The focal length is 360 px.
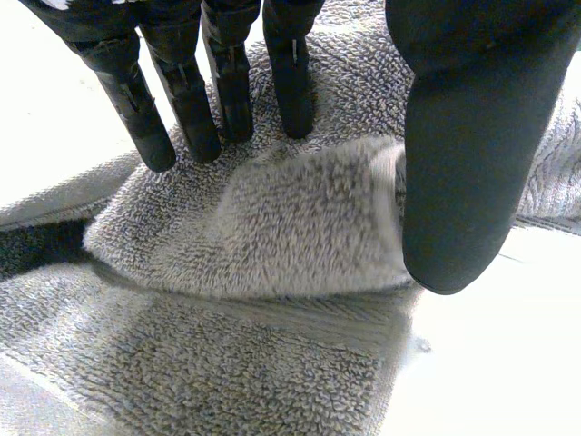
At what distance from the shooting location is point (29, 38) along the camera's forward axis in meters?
0.549

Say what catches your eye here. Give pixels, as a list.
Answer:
- towel [300, 227]

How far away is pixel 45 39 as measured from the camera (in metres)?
0.560
